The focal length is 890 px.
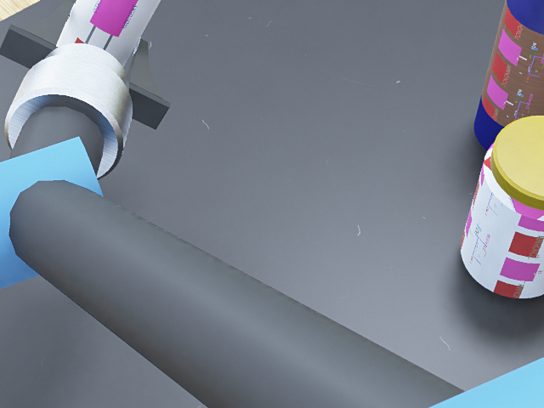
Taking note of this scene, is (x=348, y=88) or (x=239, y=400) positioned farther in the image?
(x=348, y=88)

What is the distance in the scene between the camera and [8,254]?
0.463 m

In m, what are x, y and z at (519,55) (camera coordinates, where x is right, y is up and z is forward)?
(0.194, 0.116, 0.698)

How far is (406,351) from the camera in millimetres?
683

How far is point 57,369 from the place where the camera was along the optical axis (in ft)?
2.223

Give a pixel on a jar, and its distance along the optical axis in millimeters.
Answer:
(532, 205), 613 millimeters

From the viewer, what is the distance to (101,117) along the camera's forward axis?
1.761ft

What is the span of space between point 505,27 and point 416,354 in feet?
0.867

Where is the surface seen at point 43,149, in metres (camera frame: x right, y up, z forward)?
(-0.125, 0.030, 0.487)

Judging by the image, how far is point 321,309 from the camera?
27.76 inches

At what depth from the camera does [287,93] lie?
844mm

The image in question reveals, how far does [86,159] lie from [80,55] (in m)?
0.110

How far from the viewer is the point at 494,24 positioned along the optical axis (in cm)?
89.5

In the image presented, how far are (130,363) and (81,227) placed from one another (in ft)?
0.965

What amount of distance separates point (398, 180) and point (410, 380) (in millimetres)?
525

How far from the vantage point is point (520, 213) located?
621 millimetres
